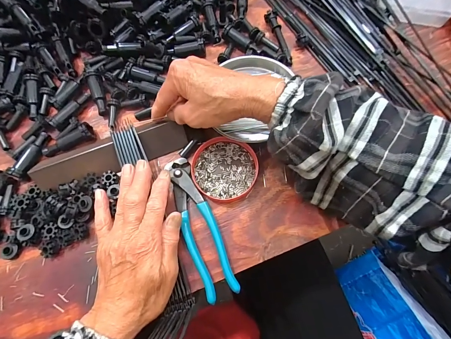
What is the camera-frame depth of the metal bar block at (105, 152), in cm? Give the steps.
Edge pixels: (33, 181), (185, 129)
Physical size parallel to the image plane: about 20.2 cm
Size in pixels = sqrt((185 - 33)^2 + (181 - 129)^2) = 161 px
Focal length: about 240 px
Depth = focal length * physical size / size in pixels = 240 * 20.2 / 161 = 30.1 cm
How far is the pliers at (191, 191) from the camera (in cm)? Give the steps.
Edge pixels: (166, 165), (215, 301)
Physical size parallel to the image plane: about 16.7 cm
Size in pixels = sqrt((215 - 166)^2 + (301 - 165)^2) = 145 px
Depth = focal length * physical size / size in pixels = 240 * 16.7 / 145 = 27.6 cm
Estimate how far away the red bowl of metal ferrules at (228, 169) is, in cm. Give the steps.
Edge pixels: (190, 169), (258, 169)
Physical size parallel to the image plane: about 8.4 cm
Size in pixels = 258 - 190 = 68 px
Depth = focal length * physical size / size in pixels = 240 * 8.4 / 68 = 29.6 cm
